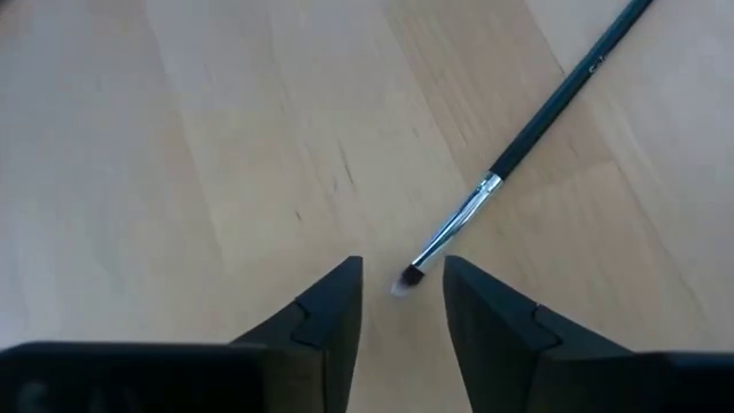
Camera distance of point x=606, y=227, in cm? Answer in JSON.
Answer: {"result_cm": 12.2}
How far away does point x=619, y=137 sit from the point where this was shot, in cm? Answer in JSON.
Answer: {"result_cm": 12.6}
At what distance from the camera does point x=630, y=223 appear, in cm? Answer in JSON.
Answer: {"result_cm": 12.0}
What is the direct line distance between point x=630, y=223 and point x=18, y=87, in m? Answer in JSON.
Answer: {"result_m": 0.287}
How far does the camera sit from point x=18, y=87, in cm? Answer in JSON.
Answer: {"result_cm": 19.3}
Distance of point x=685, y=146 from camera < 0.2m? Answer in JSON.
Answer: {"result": true}
